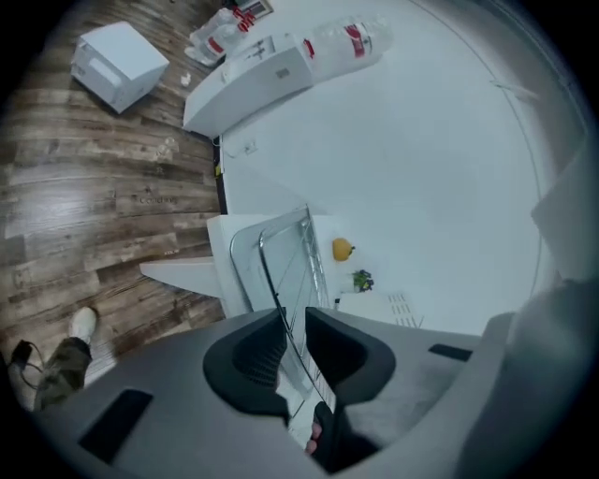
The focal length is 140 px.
Operator: Say the depth of the point at column 387, row 278.
(a) 596 millimetres (b) 380 millimetres
Robot: (a)
Operator: Say the depth of the point at column 400, row 281.
(a) 326 millimetres (b) 186 millimetres (c) 573 millimetres
Robot: (c)
Operator: Say the depth of the point at column 199, row 174.
(a) 3644 millimetres (b) 1695 millimetres (c) 788 millimetres (d) 7837 millimetres
Robot: (c)
Operator: Say the depth of the point at column 345, row 261.
(a) 660 millimetres (b) 1231 millimetres
Robot: (a)
Operator: Say the depth of the point at column 167, row 213.
(a) 589 millimetres (b) 877 millimetres
Robot: (a)
Operator: Say the depth of the point at column 296, row 199.
(a) 395 millimetres (b) 712 millimetres (c) 220 millimetres (d) 122 millimetres
Robot: (b)
Operator: How far away from the viewer does the point at column 415, row 188 sit?
(a) 321 millimetres (b) 765 millimetres (c) 496 millimetres
Robot: (c)
Operator: Kindly provide the distance between the point at column 167, row 213 and the point at column 400, row 281.
(a) 847 millimetres (b) 1230 millimetres (c) 1786 millimetres (d) 2593 millimetres
Robot: (b)
